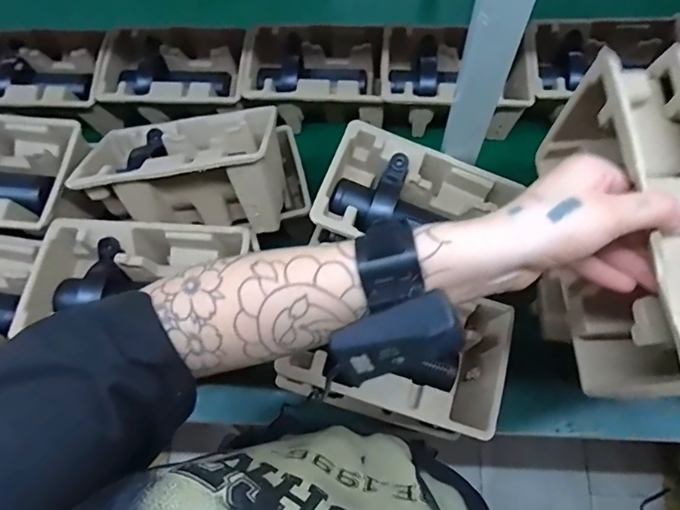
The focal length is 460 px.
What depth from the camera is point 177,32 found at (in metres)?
0.787

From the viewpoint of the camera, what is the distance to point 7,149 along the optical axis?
60.1 centimetres

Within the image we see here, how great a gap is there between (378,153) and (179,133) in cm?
25.4

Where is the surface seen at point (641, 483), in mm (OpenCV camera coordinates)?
(812, 614, 1171)

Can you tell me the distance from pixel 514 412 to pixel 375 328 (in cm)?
46.7

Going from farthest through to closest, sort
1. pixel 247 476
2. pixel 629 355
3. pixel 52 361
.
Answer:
1. pixel 629 355
2. pixel 247 476
3. pixel 52 361

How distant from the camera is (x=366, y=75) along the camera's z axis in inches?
29.98

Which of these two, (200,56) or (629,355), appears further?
(200,56)

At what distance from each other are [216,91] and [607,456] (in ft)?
4.277

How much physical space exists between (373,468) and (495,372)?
174 mm

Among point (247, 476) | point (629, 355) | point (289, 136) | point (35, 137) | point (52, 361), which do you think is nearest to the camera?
point (52, 361)

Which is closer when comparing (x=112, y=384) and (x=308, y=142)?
(x=112, y=384)

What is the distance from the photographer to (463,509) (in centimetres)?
42.8

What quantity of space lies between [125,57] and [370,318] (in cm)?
73.1

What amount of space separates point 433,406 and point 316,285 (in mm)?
242

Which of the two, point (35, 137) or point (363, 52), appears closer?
point (35, 137)

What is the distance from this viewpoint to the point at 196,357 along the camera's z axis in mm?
269

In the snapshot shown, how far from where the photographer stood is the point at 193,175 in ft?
1.739

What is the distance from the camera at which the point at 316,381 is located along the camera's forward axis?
44.2 centimetres

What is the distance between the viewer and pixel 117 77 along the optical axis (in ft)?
2.519

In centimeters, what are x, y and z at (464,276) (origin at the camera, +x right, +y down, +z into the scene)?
(7.1, 1.2, 25.7)

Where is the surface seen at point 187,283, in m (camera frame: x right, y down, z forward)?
(-0.087, 0.017, 0.270)

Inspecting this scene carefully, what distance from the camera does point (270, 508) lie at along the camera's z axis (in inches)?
9.95
